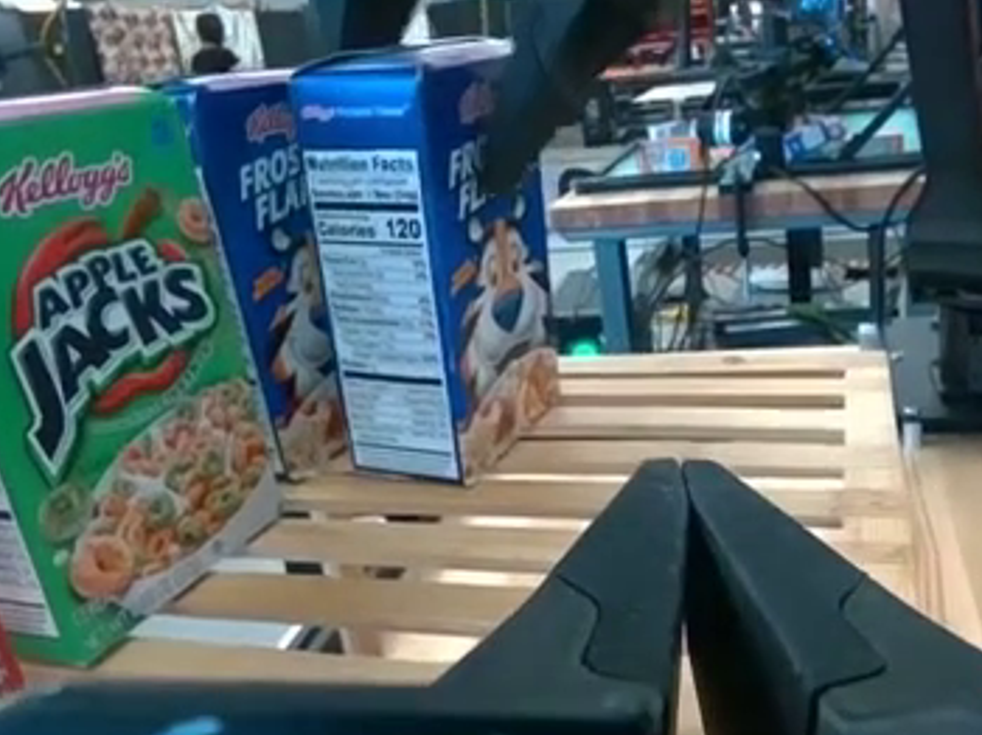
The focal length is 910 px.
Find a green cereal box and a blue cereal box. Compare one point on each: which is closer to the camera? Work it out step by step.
Green cereal box: at (18, 203), depth ≈ 18.8 cm
Blue cereal box: at (237, 105), depth ≈ 25.6 cm
Compare the depths: 18.8 < 25.6
Closer to the camera: green cereal box
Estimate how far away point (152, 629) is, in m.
0.21
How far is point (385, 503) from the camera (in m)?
0.27
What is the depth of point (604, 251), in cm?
175.6
